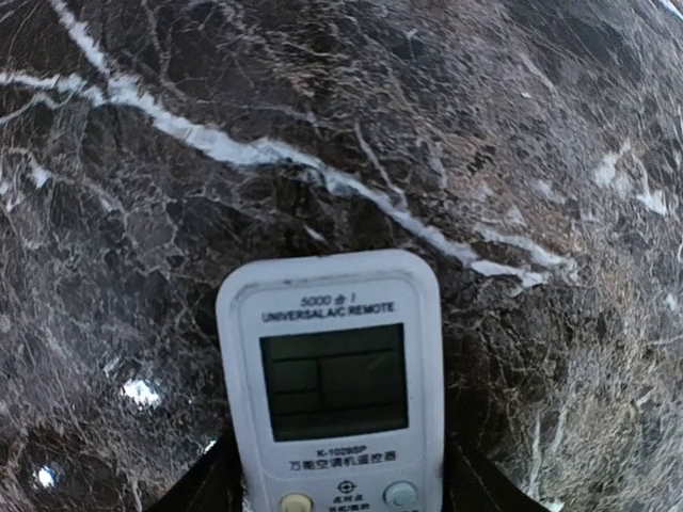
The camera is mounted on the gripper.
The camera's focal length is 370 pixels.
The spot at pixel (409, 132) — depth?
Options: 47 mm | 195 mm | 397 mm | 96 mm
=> 96 mm
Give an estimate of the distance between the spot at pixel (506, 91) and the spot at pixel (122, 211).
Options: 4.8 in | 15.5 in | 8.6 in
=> 4.8 in
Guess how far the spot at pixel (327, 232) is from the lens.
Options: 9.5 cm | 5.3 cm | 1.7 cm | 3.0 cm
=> 9.5 cm
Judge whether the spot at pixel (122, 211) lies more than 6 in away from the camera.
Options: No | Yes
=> No
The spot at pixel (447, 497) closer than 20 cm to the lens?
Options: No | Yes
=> Yes
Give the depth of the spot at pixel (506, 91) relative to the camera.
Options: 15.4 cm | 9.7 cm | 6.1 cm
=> 9.7 cm
